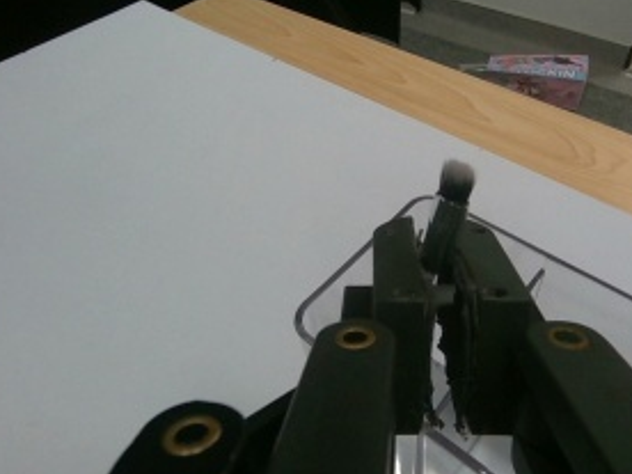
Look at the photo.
Operator: At what distance from the camera does pixel (415,65) appear?
A) 21.2 centimetres B) 42.8 centimetres
Robot: B
Operator: At what distance from the camera does pixel (614,154) appear?
A) 67.5 centimetres B) 15.4 centimetres C) 32.3 centimetres
Robot: C
Operator: At what distance from the camera does pixel (578,117) appear?
A) 8.2 centimetres B) 13.4 centimetres C) 21.7 centimetres D) 35.3 centimetres
Robot: D
